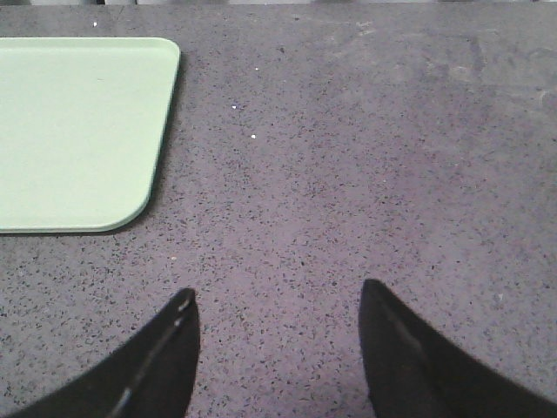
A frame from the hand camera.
Nearer to camera: pixel (49, 279), or pixel (174, 66)? Use a full sentence.

In the depth comparison of pixel (49, 279) and pixel (174, 66), the closer one is pixel (49, 279).

What's the depth of pixel (277, 151) in this frame (inches)? Use a full sentence.

The estimated depth of pixel (277, 151) from the camera is 15.3 inches.

How far into the scene is pixel (405, 241), counting from the camera (inches)? Tell me briefly.

The picture puts pixel (405, 241) at a depth of 12.8 inches.

